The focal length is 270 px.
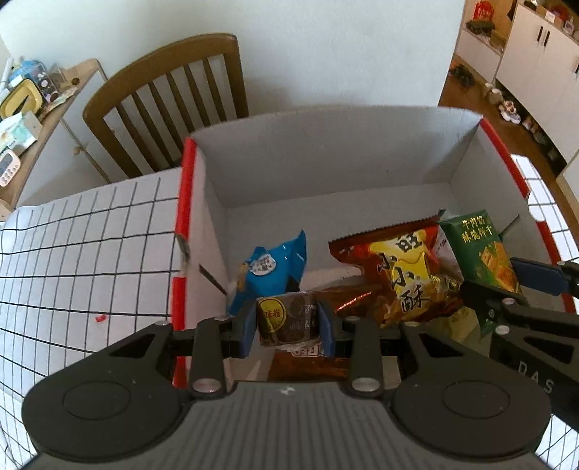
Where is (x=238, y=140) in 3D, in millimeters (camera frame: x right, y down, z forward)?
(-40, -84, 215)

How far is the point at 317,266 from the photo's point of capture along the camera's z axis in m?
0.257

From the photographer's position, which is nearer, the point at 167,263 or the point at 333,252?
the point at 333,252

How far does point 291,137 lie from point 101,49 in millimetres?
896

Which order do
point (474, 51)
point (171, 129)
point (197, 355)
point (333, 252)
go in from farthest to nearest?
1. point (474, 51)
2. point (171, 129)
3. point (333, 252)
4. point (197, 355)

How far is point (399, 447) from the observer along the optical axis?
37 millimetres

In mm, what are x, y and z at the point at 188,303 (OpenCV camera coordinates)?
(-58, 38, 150)

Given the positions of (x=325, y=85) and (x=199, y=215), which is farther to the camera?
(x=325, y=85)

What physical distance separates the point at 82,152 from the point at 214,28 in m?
0.546

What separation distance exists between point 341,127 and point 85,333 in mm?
349

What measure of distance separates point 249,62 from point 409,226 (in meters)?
0.849

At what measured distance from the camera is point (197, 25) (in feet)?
1.989

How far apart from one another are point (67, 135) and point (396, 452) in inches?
32.90

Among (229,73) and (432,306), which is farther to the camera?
(229,73)

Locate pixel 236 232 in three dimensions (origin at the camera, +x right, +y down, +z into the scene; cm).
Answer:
(-5.2, -0.8, 28.0)

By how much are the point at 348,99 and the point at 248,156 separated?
91.4 centimetres

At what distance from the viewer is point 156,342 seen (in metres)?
0.076

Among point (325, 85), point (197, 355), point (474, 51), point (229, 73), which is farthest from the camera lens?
point (474, 51)

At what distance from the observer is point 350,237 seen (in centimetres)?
21.7

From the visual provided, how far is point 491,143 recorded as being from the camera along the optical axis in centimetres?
19.2

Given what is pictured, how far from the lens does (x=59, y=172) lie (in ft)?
1.617

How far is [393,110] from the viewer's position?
20.1 cm

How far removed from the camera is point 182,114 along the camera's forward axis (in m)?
0.715
